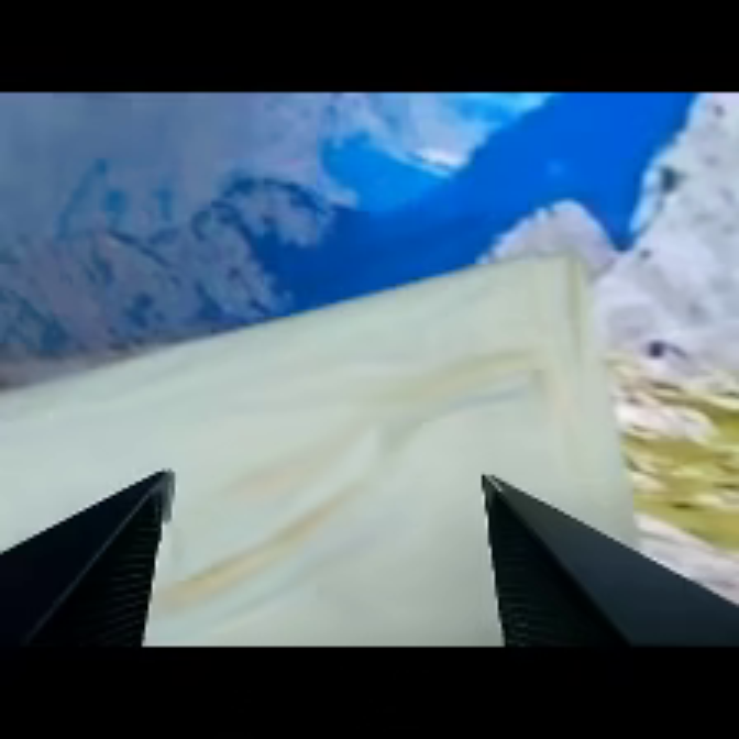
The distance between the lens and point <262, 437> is 0.33 meters.
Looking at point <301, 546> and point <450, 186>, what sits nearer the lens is point <450, 186>.
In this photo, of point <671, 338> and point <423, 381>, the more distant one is point <423, 381>.
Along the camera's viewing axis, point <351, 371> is 0.31 meters out.
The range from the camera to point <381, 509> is 0.31 meters.
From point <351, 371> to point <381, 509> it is 0.06 meters.
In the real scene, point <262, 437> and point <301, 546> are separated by 0.05 meters, point to point.
